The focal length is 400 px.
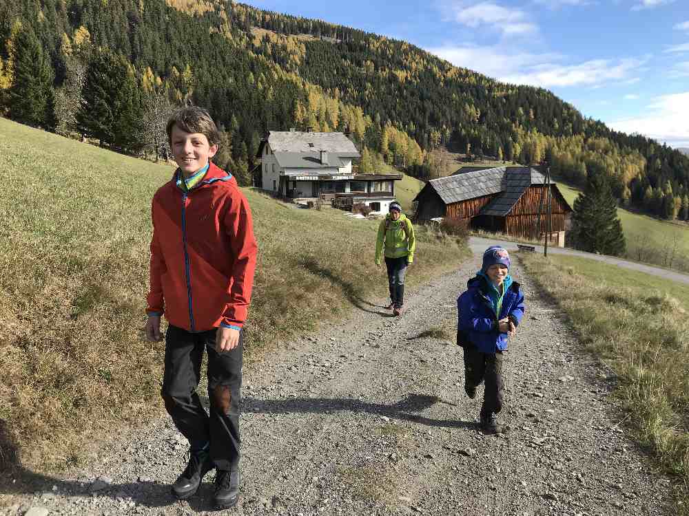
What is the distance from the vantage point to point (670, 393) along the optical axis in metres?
5.26

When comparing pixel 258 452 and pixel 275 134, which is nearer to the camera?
pixel 258 452

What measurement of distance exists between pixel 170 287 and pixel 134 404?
221 cm

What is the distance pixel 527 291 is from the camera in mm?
14023

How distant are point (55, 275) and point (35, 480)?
10.8 feet

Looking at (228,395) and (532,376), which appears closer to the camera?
(228,395)

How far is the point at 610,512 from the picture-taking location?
3373 mm

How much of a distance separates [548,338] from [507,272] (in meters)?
4.58

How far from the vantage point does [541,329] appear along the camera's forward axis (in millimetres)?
8906

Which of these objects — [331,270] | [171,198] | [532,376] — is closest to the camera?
[171,198]

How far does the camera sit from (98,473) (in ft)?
12.0

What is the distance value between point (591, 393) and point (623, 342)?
2.31m

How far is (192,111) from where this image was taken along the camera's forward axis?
2.91 m

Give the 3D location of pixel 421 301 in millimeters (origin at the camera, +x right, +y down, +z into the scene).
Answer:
(2213, 1240, 11602)

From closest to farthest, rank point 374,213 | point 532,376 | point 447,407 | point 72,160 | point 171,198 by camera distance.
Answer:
point 171,198 → point 447,407 → point 532,376 → point 72,160 → point 374,213

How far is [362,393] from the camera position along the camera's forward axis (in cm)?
559

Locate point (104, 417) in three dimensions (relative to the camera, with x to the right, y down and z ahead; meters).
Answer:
(-2.55, 1.70, 4.28)

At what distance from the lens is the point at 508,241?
149ft

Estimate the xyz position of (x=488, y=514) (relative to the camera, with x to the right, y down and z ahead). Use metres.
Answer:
(1.19, 2.14, 3.35)

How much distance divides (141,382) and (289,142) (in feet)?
218

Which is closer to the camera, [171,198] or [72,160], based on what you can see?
[171,198]

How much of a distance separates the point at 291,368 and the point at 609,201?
7939 cm

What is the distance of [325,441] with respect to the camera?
14.3 feet
